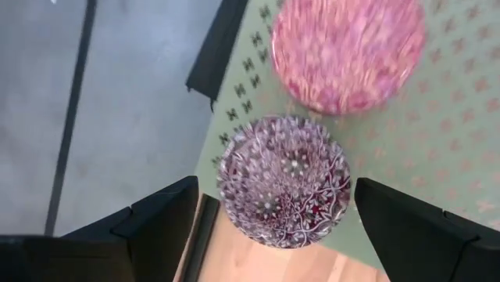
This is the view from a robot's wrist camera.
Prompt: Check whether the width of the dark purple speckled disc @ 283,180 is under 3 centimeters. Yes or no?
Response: No.

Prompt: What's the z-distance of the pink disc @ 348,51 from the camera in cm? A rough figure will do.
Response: 10 centimeters.

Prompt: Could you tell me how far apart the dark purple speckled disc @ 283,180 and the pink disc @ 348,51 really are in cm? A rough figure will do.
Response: 6 centimeters.

